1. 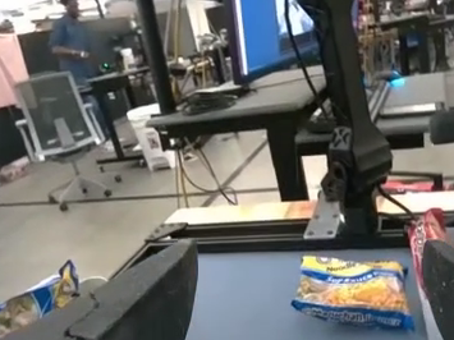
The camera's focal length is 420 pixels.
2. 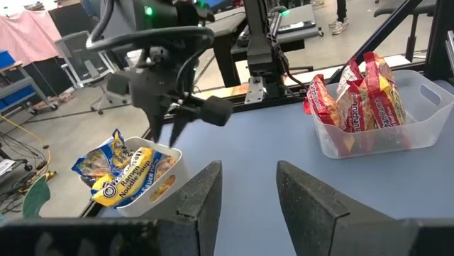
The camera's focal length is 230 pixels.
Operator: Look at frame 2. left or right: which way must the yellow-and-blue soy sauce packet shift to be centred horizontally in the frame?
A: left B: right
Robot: B
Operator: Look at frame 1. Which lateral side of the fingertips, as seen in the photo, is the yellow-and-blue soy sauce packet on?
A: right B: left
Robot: A
